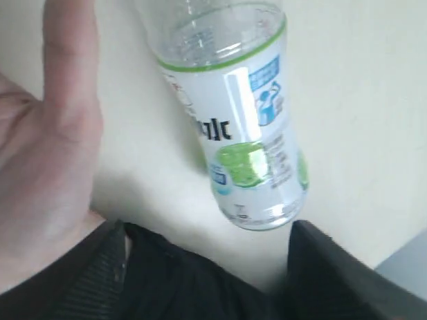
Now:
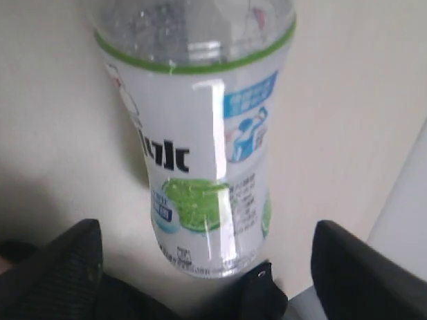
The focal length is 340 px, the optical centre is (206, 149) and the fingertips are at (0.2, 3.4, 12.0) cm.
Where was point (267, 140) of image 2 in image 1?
[287, 108]
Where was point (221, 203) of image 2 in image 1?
[260, 159]
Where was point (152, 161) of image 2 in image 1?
[205, 138]
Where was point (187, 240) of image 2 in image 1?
[241, 196]
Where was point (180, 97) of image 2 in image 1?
[216, 85]
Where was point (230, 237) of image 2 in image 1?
[273, 188]
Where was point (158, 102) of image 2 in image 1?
[203, 91]
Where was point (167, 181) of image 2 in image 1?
[218, 150]
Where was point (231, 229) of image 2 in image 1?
[272, 181]
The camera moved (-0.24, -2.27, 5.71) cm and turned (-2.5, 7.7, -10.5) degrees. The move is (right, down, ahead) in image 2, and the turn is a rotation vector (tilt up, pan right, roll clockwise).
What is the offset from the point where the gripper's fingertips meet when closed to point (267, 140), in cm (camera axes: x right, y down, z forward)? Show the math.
Match in image 1: (287, 108)
Lens distortion: small
Corrected for the turn = (287, 108) rotated by (2.5, -7.7, 10.5) degrees = (248, 105)
Shift in y = 105 − 140 = -35 px
Pixels from centre = 105 − 149 = -44 px
Depth = (focal length × move down − pixels from centre × move ahead) / shift = (340 × (-2.27) − (-44) × 5.71) / (-35) = (-771.8 − (-251.24)) / (-35) = -520.56 / (-35) = 14.9 cm
Right of the camera = (x − centre x) × depth / focal length = (267 − 206) × 14.9 / 340 = 2.7 cm
Down from the camera = (y − centre y) × depth / focal length = (140 − 149) × 14.9 / 340 = -0.4 cm
From the fingertips = (right, down, depth) − fingertips = (2.7, -0.4, 14.9) − (0.2, 3.4, 12.0) = (2.5, -3.8, 2.9) cm
Between the fingers? no
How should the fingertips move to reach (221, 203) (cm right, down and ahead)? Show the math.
Match in image 1: (260, 159)
Lens distortion: small
Corrected for the turn = (260, 159) rotated by (2.5, -7.7, 10.5) degrees = (213, 150)
Shift in y = 150 − 203 = -53 px
Pixels from centre = 150 − 149 = 1 px
Depth = (focal length × move down − pixels from centre × move ahead) / shift = (340 × (-2.27) − 1 × 5.71) / (-53) = (-771.8 − 5.71) / (-53) = -777.51 / (-53) = 14.7 cm
Right of the camera = (x − centre x) × depth / focal length = (221 − 206) × 14.7 / 340 = 0.6 cm
Down from the camera = (y − centre y) × depth / focal length = (203 − 149) × 14.7 / 340 = 2.3 cm
From the fingertips = (right, down, depth) − fingertips = (0.6, 2.3, 14.7) − (0.2, 3.4, 12.0) = (0.4, -1.1, 2.7) cm
Between the fingers? no
